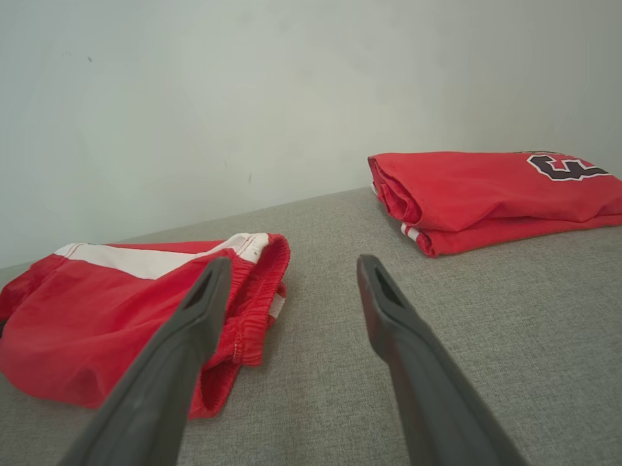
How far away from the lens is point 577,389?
158 millimetres

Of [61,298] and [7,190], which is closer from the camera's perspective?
[61,298]

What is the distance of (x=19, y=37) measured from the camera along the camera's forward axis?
0.44 m

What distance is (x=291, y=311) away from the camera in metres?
0.24

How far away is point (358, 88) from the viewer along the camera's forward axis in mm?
496

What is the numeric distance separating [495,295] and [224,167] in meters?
0.46

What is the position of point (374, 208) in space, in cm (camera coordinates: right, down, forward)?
(7.0, -2.7, 35.5)

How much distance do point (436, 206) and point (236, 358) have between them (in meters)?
0.19

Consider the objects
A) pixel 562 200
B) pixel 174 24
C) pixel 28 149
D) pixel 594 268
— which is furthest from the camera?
pixel 28 149

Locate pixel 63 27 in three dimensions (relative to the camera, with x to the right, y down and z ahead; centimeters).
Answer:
(-35.4, -29.6, 43.5)

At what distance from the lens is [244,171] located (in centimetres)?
55.4

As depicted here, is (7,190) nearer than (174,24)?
No

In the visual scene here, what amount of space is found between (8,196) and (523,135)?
0.91 m

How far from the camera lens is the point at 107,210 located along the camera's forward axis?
1.891 ft

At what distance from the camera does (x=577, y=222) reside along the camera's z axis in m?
0.26

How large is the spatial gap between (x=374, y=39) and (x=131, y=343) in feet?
1.60

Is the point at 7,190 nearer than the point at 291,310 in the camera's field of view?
No

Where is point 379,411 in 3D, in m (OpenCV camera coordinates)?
(0.036, 0.095, 0.170)

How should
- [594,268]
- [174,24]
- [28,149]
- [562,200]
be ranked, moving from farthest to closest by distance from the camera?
[28,149] → [174,24] → [562,200] → [594,268]

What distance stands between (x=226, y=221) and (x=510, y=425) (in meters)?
0.36

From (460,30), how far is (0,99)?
0.72m

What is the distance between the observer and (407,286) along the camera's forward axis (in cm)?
23.8

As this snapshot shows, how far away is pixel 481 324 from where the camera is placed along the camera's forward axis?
0.20 m
